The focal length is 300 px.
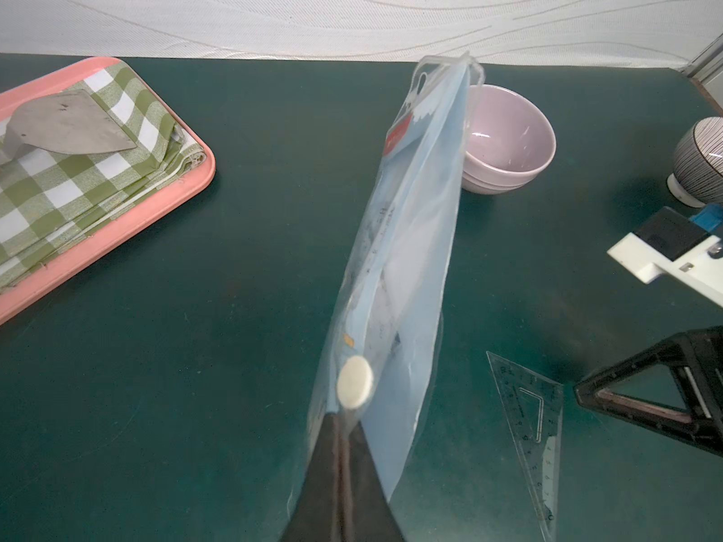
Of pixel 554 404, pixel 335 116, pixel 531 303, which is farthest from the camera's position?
pixel 335 116

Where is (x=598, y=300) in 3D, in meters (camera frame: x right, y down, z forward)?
(0.233, 0.027, 0.320)

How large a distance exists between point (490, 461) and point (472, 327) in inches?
3.87

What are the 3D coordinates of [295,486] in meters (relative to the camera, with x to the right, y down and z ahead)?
(-0.047, 0.142, 0.215)

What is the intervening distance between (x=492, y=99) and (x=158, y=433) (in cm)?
41.6

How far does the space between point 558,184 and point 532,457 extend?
282 millimetres

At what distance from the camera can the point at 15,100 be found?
0.903 feet

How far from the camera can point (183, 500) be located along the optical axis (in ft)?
0.65

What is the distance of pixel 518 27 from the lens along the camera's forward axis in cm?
43.8

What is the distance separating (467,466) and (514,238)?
0.689ft

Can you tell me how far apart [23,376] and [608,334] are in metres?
0.49

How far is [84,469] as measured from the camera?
195mm

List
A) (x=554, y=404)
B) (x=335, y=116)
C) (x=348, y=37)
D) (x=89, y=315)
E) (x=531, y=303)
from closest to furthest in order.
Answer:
(x=89, y=315), (x=554, y=404), (x=531, y=303), (x=335, y=116), (x=348, y=37)

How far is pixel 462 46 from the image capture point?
44.3cm

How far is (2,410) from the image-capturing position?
19.7 centimetres

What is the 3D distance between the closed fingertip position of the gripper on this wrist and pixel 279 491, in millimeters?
159

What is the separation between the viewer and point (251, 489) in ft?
0.69

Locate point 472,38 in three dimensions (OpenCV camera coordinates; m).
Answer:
(0.156, -0.309, 0.436)

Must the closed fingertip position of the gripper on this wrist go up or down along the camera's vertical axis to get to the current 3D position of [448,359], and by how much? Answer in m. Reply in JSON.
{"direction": "down", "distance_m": 0.023}

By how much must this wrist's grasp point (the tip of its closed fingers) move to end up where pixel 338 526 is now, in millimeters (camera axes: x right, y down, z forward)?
(3, -1, -35)

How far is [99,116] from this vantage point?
0.29m

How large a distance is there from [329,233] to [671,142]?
49.4 cm

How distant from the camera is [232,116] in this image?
33.6 cm

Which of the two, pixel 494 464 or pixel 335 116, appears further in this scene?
pixel 335 116

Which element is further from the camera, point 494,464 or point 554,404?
point 554,404

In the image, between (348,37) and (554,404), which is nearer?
(554,404)

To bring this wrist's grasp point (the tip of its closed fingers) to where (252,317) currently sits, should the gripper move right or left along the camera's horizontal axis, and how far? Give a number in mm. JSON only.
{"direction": "left", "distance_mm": 86}
